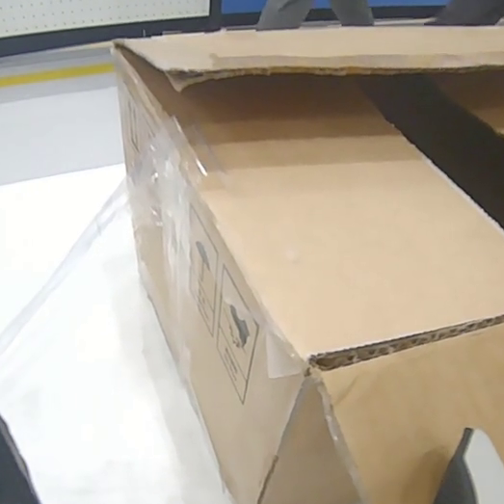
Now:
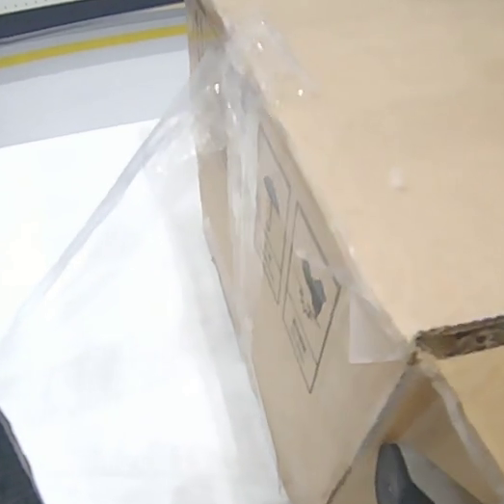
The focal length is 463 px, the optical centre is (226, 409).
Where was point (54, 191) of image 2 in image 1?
out of view
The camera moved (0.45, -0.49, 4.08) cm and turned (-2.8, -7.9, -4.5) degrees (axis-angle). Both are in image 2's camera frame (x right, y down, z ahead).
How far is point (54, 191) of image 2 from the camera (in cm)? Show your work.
Same point in image 1: out of view, so can't triangulate
Depth ~ 36.2 cm
